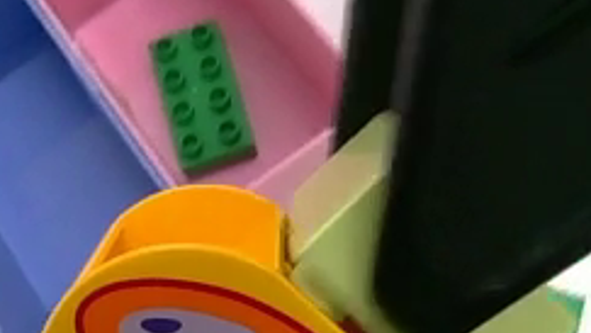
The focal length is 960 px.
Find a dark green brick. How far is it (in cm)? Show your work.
Location: (193, 74)
Endpoints: (163, 110), (239, 87)
Size in the image = sqrt((239 - 163)^2 + (110 - 87)^2) = 79 px
Physical size ≈ 3.3 cm
Distance = focal length * physical size / size in the image = 960 * 3.3 / 79 = 40.1 cm
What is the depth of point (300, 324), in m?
0.113
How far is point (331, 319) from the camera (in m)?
0.113
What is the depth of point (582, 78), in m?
0.092
